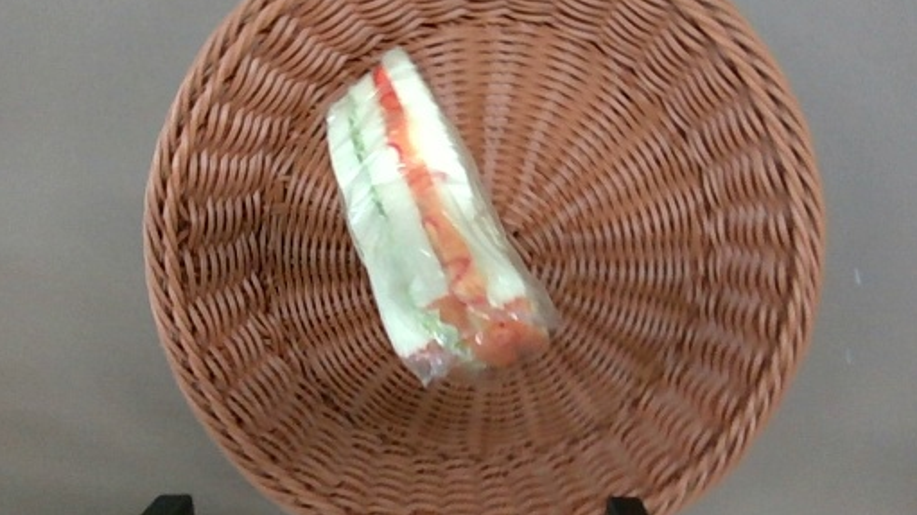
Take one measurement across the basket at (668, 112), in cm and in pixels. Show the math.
Actual span ~ 29.0 cm
Edge pixels: (176, 377), (790, 94)
Span in the image = sqrt((790 - 176)**2 + (377 - 94)**2) = 676 px
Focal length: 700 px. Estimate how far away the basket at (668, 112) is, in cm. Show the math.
Distance = focal length * actual span / span in the image = 700 * 29.0 / 676 = 30.0 cm
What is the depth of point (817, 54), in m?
0.329
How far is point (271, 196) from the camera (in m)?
0.341
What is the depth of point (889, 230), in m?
0.348
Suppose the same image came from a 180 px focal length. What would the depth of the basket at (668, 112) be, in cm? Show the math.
Distance = focal length * actual span / span in the image = 180 * 29.0 / 676 = 7.7 cm
